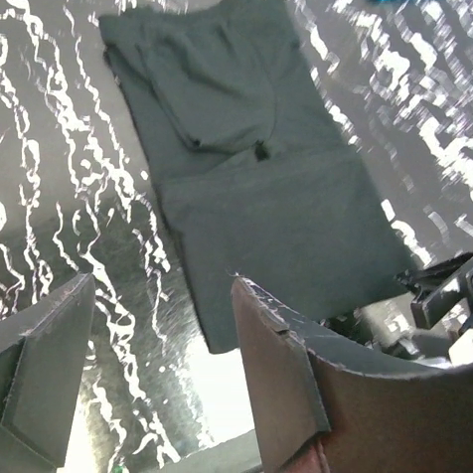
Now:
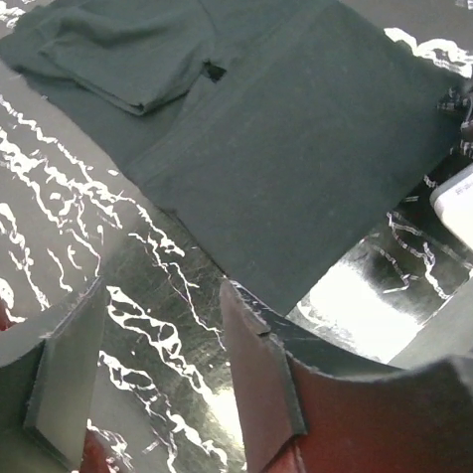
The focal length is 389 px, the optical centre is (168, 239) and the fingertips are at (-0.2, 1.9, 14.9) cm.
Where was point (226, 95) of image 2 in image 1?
[260, 174]
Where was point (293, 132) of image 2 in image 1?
[292, 228]
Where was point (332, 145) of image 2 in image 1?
[312, 253]
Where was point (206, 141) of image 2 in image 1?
[228, 197]
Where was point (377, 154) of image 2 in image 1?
[336, 276]
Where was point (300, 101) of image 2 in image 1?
[307, 211]
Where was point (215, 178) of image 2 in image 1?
[222, 228]
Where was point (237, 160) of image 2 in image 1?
[245, 225]
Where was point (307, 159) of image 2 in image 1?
[292, 252]
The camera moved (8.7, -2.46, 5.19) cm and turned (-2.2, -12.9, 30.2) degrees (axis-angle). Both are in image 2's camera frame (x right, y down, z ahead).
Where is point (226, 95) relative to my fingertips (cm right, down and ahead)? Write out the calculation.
Same point in image 1: (260, 174)
Lens distortion: small
Corrected for the turn = (260, 174) rotated by (2.2, 12.9, -30.2) degrees = (302, 90)
Shift in x = 302 - 226 = 76 px
Pixels from centre = 302 - 168 = 134 px
Depth = (focal length * move right - pixels from centre * move ahead) / shift = (389 * 8.7 - 134 * 5.19) / 76 = (3384.3 - 695.46) / 76 = 2688.84 / 76 = 35.4 cm
Right of the camera = (x - centre x) * depth / focal length = (226 - 168) * 35.4 / 389 = 5.3 cm
Down from the camera = (y - centre y) * depth / focal length = (95 - 239) * 35.4 / 389 = -13.1 cm
Offset = (right, down, depth) - fingertips = (5.3, -13.1, 35.4) - (-0.2, 1.9, 14.9) = (5.5, -15.0, 20.5) cm
Is that point where the fingertips would close? no
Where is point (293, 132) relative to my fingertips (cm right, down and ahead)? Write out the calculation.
Same point in image 1: (292, 228)
Lens distortion: small
Corrected for the turn = (292, 228) rotated by (2.2, 12.9, -30.2) degrees = (364, 120)
Shift in x = 364 - 293 = 71 px
Pixels from centre = 364 - 168 = 196 px
Depth = (focal length * move right - pixels from centre * move ahead) / shift = (389 * 8.7 - 196 * 5.19) / 71 = (3384.3 - 1017.24) / 71 = 2367.06 / 71 = 33.3 cm
Right of the camera = (x - centre x) * depth / focal length = (293 - 168) * 33.3 / 389 = 10.7 cm
Down from the camera = (y - centre y) * depth / focal length = (132 - 239) * 33.3 / 389 = -9.2 cm
Offset = (right, down, depth) - fingertips = (10.7, -9.2, 33.3) - (-0.2, 1.9, 14.9) = (10.9, -11.1, 18.4) cm
Is that point where the fingertips would close? no
